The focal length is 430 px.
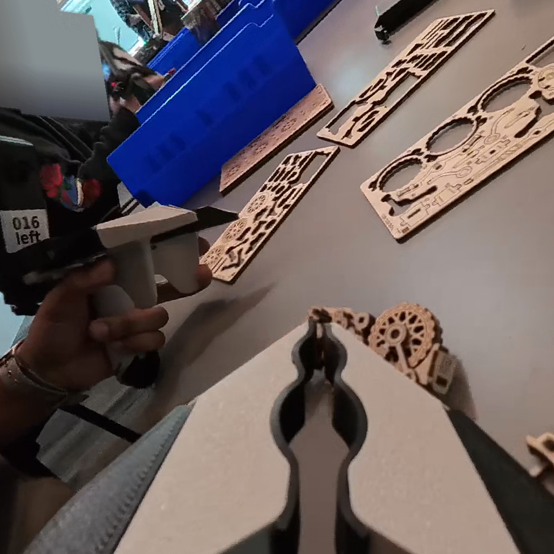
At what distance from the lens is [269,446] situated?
8.0 centimetres

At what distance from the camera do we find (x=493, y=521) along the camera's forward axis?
60 millimetres

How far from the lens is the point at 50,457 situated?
7.817 ft

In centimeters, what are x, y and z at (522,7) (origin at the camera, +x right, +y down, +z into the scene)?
(20.3, -21.1, 38.4)

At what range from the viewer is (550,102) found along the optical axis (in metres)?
0.269

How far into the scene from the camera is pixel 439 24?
0.474 m

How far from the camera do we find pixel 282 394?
0.095 meters

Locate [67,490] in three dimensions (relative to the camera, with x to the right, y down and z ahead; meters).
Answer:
(-0.162, 0.170, 0.331)

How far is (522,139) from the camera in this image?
259mm

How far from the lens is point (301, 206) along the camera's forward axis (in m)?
0.408

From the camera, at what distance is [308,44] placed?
2.731ft
